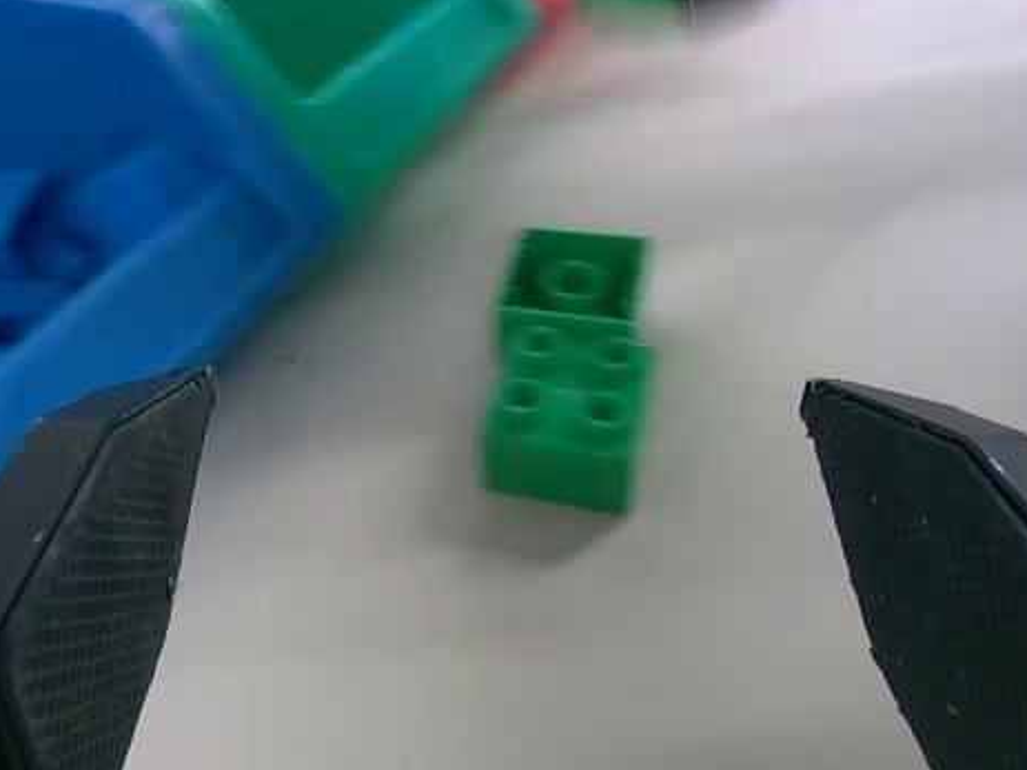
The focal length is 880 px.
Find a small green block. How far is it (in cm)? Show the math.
Position in the image: (575, 280)
Endpoints: (507, 288), (640, 298)
Size in the image = sqrt((640 - 507)^2 + (298 - 288)^2) = 133 px
Actual size ≈ 3.2 cm
Distance = focal length * actual size / size in the image = 880 * 3.2 / 133 = 21.2 cm
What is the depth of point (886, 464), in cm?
8.6
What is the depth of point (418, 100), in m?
0.248
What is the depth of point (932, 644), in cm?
7.6
